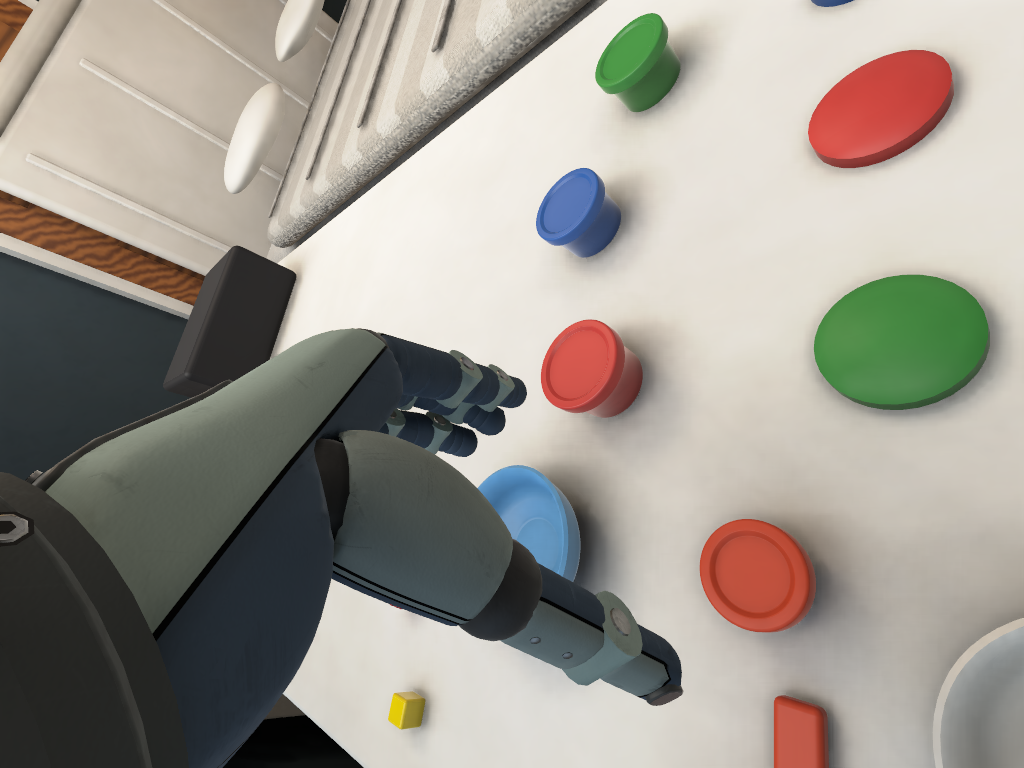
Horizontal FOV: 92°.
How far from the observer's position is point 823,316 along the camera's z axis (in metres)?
0.245

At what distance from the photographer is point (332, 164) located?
1441 mm

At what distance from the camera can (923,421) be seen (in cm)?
20.3

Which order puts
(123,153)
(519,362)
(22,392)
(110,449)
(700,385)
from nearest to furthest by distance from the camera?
(110,449) < (700,385) < (519,362) < (22,392) < (123,153)

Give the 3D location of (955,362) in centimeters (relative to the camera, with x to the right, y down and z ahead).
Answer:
(17.3, -0.8, 19.3)

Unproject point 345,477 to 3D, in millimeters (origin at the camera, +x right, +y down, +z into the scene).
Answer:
(-26, 15, 77)

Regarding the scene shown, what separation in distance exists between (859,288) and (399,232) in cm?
56.4

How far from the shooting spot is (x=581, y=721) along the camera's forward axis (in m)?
0.265

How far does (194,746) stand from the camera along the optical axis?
0.051 m

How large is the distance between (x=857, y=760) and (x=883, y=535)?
0.083m

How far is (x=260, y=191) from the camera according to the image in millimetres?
2271

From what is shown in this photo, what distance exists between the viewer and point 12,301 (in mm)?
1817

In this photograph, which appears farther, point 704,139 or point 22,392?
point 22,392

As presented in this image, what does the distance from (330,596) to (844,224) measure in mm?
512

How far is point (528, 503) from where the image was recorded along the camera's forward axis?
329 mm

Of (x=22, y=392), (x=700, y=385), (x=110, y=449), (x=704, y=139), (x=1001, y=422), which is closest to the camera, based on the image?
(x=110, y=449)

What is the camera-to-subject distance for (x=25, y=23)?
1776 millimetres

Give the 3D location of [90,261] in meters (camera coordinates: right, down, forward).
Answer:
(-1.612, -0.469, 1.900)

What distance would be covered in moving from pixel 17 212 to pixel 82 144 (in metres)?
0.333

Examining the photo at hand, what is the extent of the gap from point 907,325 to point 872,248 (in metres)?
0.052

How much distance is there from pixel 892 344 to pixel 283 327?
0.925 m

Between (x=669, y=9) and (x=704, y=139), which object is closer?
(x=704, y=139)

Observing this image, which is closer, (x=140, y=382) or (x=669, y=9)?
(x=669, y=9)
